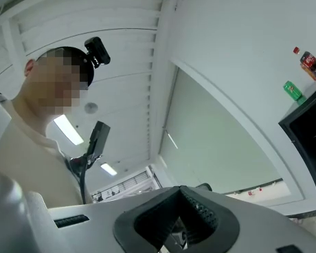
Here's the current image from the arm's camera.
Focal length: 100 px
how far is it the surface at (153, 90) to the surface at (150, 110)
(in meters) A rough figure will do.
Answer:
0.6 metres
Where along the depth axis is the surface at (205, 101), counting from the camera, in meters? A rough figure will do.
Answer:
1.3 metres
For the surface at (138, 109) and the surface at (196, 89), how much farther from the camera is the first, in meters? A rough figure will do.
Answer:
1.0 metres
Let me know the depth of the surface at (153, 90). (in meters) A rough figure will do.
Answer:
2.1 metres
Is the surface at (167, 167) in excess of 4.6 metres from the lens? Write 1 for yes and 0 for no.
Answer:
0
Estimate the camera's range to the surface at (162, 86). (in meters) A rough figure will do.
Answer:
1.9 metres
i need the depth for the surface at (150, 110)
(in meters) A rough figure will do.
Answer:
2.6 metres
